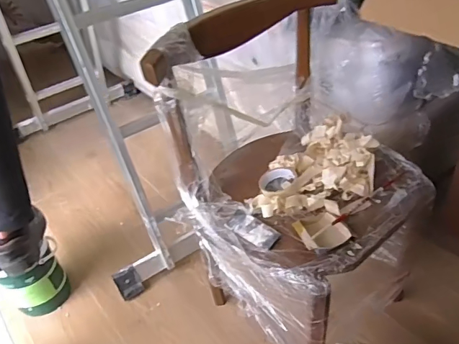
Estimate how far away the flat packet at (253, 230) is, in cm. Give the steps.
Edge pixels: (231, 218), (275, 244)
True size ≈ 10.1 cm
Size in pixels = √((275 − 231)² + (244 − 218)²) = 51 px
Focal length ≈ 420 px
Depth = focal length × true size ÷ size in pixels = 420 × 10.1 ÷ 51 = 83.2 cm
